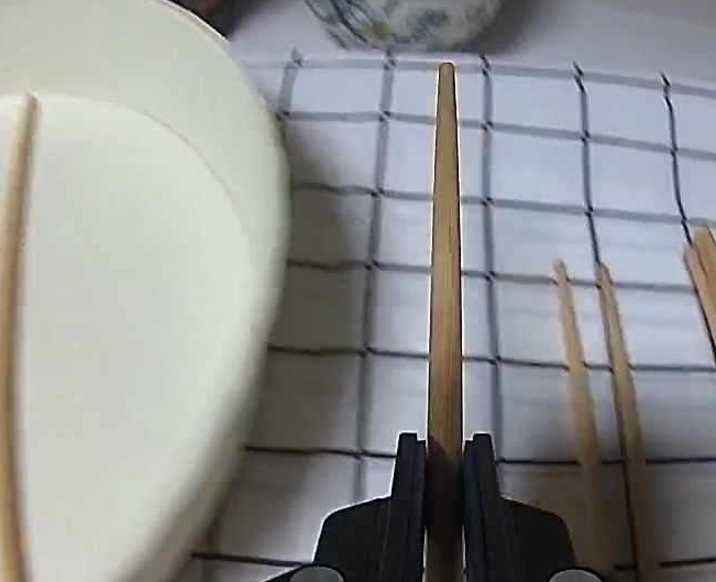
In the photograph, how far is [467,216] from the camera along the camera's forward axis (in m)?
0.287

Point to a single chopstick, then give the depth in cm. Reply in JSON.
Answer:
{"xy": [444, 265], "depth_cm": 15.7}

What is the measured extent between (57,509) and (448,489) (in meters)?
0.136

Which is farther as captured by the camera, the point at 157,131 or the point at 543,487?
the point at 157,131

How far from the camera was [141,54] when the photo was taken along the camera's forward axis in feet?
0.851

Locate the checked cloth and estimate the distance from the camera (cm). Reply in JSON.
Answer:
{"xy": [532, 166], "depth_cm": 29.9}

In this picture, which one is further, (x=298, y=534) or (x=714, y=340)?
(x=714, y=340)

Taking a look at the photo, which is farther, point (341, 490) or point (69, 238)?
point (69, 238)

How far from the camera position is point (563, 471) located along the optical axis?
224mm

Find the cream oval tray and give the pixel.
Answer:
(246, 254)

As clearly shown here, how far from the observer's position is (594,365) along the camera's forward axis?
24.9 centimetres

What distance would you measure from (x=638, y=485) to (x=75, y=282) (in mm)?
218

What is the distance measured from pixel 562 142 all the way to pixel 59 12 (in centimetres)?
24.0

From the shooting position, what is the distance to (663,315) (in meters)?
0.262

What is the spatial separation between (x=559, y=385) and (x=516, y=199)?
9.1 cm

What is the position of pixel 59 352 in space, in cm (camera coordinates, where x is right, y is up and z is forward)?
(-10.5, -2.1, 21.9)

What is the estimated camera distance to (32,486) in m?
0.192

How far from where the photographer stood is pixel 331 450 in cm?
22.8

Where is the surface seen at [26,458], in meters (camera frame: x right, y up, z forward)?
(-0.109, -0.054, 0.197)

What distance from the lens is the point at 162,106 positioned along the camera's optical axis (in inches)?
10.73
